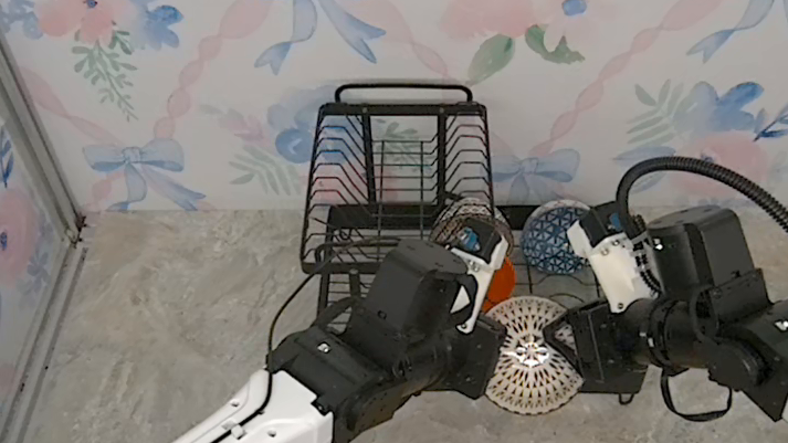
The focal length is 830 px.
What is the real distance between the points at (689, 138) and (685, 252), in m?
0.611
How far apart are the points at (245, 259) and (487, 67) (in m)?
0.430
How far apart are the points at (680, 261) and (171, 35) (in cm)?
71.9
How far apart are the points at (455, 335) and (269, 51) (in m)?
0.548
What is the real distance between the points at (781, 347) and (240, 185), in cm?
86.4
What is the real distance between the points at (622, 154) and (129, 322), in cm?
72.5
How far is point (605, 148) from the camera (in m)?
1.179
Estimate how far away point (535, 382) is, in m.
0.817
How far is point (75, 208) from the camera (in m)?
1.240
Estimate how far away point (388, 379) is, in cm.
58.5
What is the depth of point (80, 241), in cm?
123.5
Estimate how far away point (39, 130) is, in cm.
111.9
